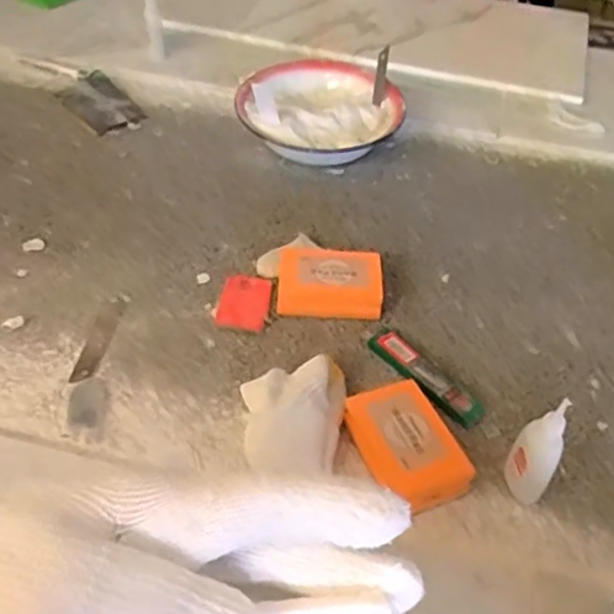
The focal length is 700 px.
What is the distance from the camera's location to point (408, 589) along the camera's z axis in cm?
23.2

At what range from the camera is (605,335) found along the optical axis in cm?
64.5

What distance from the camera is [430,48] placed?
1.015m

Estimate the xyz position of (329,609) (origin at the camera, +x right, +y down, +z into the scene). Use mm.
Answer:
(7, 99, 227)

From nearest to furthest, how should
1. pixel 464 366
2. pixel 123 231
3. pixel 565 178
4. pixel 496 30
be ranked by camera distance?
pixel 464 366 < pixel 123 231 < pixel 565 178 < pixel 496 30

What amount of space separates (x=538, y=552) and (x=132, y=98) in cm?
69.0

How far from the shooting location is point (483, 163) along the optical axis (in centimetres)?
82.5

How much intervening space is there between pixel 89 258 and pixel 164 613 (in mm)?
533

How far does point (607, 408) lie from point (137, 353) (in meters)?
0.398

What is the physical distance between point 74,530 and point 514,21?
1056 millimetres

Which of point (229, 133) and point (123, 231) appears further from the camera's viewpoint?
point (229, 133)

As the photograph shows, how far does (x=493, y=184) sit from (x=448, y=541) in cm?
45.5

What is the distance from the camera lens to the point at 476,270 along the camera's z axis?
2.292 ft

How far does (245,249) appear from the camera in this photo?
0.700 metres

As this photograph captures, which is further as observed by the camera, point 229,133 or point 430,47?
point 430,47

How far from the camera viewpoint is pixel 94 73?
89.5cm

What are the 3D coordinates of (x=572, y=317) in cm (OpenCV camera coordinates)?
(24.7, 1.0, 65.7)

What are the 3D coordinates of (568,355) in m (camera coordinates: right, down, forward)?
(0.233, 0.043, 0.626)

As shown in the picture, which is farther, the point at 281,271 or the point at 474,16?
the point at 474,16

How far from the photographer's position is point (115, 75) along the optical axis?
912mm

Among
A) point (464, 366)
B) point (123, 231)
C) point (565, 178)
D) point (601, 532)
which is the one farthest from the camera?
point (565, 178)

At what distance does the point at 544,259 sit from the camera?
2.329ft

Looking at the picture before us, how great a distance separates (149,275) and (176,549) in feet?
1.536
